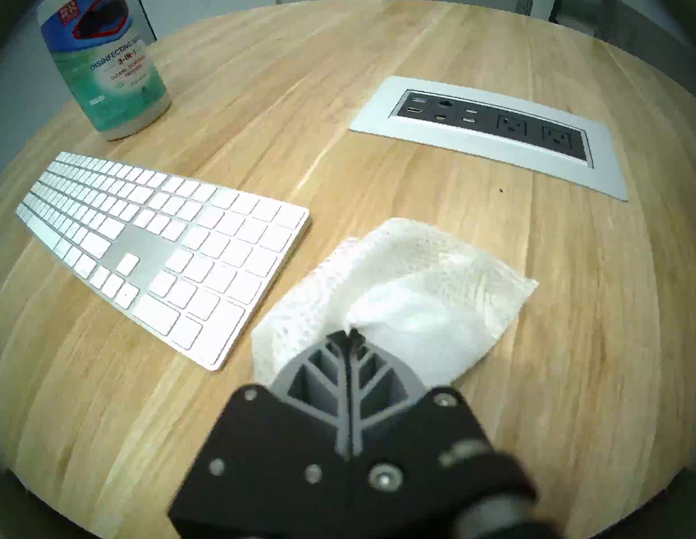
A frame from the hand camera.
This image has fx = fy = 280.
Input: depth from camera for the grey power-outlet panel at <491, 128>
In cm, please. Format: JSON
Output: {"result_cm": 23.2}
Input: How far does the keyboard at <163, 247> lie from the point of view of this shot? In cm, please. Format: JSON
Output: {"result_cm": 18.4}
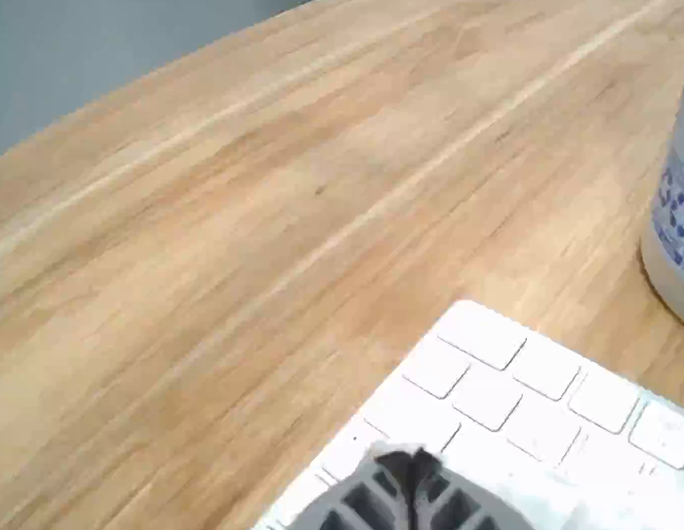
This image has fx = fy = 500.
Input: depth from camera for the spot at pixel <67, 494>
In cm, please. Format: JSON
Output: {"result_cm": 15.0}
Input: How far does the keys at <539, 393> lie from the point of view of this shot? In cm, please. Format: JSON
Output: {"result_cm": 13.5}
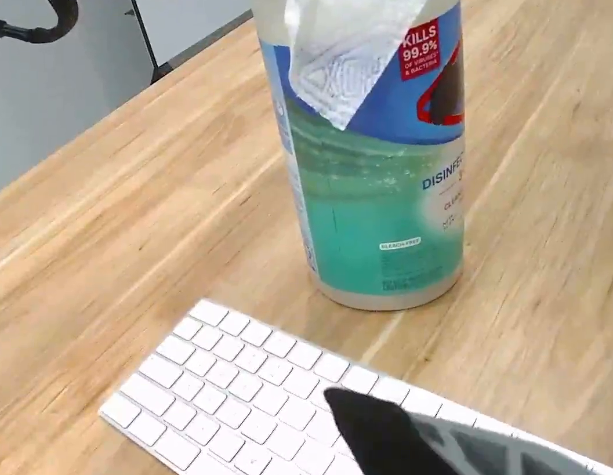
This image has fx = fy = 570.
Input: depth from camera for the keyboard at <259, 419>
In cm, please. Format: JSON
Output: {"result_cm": 32.6}
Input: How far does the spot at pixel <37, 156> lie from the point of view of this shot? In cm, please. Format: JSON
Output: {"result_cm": 191.9}
